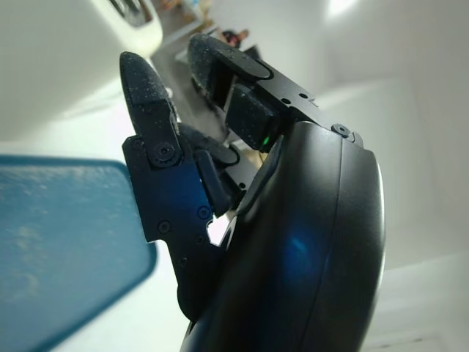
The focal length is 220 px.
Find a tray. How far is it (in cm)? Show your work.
Position in the image: (58, 242)
Edge pixels: (78, 160), (78, 327)
Apparent size = 327 − 160 = 167 px
True size ≈ 16.8 cm
Distance from the camera = focal length × true size ÷ apparent size = 220 × 16.8 ÷ 167 = 22.1 cm
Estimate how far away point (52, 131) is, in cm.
23.5
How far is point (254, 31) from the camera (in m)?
3.563
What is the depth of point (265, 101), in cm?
8.9
